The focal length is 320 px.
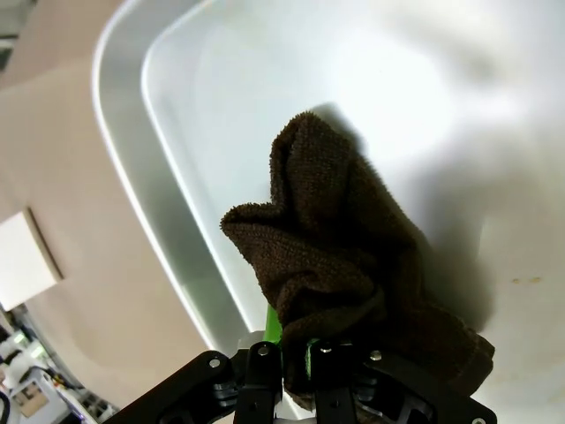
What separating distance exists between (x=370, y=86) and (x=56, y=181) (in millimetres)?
287

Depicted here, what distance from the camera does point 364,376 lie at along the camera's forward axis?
0.089 m

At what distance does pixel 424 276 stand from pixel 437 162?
0.170 feet

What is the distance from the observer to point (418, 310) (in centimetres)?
12.2

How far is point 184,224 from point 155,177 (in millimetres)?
31

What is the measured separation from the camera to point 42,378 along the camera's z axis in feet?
5.681

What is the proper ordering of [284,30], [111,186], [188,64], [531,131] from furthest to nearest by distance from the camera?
1. [111,186]
2. [188,64]
3. [284,30]
4. [531,131]

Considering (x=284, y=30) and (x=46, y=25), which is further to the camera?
(x=46, y=25)

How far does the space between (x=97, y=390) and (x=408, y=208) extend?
76.6cm

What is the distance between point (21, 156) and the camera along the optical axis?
281 millimetres

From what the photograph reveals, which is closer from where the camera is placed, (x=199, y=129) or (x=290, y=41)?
(x=290, y=41)

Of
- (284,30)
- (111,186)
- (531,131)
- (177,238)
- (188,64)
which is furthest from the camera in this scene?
(111,186)

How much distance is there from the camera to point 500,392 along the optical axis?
138 mm

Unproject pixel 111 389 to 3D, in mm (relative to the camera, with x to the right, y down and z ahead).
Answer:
(-318, 318, 479)

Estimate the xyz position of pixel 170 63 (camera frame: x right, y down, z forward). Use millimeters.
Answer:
(-58, -80, 146)

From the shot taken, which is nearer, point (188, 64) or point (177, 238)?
point (188, 64)

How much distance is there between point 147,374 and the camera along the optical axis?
33.3cm

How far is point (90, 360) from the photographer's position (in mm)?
459

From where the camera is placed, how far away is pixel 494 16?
8.0 cm

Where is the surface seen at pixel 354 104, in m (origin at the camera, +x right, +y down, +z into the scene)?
(0.028, -0.044, 0.119)

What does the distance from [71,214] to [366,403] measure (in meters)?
0.290

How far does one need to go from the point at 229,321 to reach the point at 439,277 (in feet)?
0.414

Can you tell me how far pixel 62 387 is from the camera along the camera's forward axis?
1655 mm
